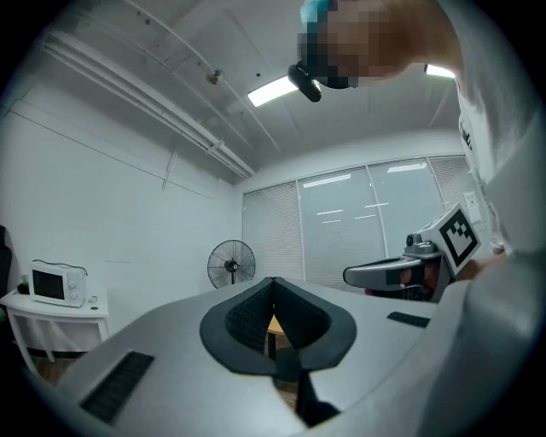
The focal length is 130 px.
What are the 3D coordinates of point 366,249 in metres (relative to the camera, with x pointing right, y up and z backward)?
(1.260, -0.432, -1.527)

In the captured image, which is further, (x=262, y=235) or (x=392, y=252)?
(x=262, y=235)

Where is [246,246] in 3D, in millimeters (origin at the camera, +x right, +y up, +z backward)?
(-440, -441, -1970)

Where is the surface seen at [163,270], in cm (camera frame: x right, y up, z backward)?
(-144.3, -69.0, -130.9)

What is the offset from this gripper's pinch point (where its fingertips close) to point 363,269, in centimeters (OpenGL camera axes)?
(10.5, -1.2, -3.0)

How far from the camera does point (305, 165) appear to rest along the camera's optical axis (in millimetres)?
2187

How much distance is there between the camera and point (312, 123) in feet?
7.54

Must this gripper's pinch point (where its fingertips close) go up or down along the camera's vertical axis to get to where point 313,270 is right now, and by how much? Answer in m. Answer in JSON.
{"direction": "down", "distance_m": 0.719}

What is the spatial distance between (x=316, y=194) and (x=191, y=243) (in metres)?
2.10

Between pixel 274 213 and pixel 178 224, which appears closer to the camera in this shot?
pixel 178 224

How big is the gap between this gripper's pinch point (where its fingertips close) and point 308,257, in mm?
1880

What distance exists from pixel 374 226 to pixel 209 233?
101.80 inches

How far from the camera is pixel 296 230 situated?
201.4cm

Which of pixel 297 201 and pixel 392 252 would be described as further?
pixel 297 201

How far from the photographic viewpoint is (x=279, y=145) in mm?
2535

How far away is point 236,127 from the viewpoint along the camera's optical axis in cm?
229.0

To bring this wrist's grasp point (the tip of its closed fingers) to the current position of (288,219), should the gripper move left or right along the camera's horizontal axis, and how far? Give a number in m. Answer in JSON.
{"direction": "right", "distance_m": 0.229}

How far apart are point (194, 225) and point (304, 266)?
5.993 feet

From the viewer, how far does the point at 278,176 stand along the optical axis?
7.789ft

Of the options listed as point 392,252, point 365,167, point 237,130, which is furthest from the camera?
point 237,130

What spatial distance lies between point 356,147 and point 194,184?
2837mm

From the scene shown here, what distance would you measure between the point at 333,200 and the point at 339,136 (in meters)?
1.30

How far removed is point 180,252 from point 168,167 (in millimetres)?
1253

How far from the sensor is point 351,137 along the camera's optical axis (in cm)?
192.0

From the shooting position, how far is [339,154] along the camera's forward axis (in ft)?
6.45

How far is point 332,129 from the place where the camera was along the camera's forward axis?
2.10 m

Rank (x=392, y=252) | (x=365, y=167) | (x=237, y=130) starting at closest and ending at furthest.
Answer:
1. (x=392, y=252)
2. (x=365, y=167)
3. (x=237, y=130)
